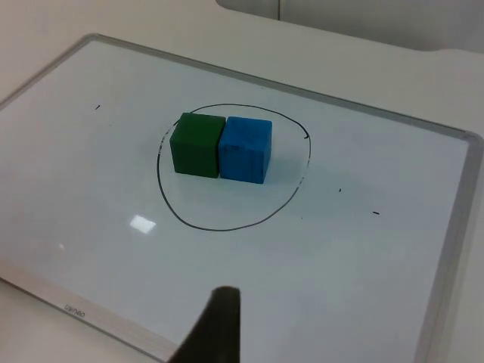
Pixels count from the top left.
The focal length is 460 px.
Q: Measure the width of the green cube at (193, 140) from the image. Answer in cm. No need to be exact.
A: 5
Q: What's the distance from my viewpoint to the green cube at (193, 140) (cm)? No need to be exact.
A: 48
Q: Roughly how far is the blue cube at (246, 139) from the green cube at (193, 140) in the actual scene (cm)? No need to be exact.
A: 5
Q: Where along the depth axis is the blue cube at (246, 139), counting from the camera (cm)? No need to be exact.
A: 47
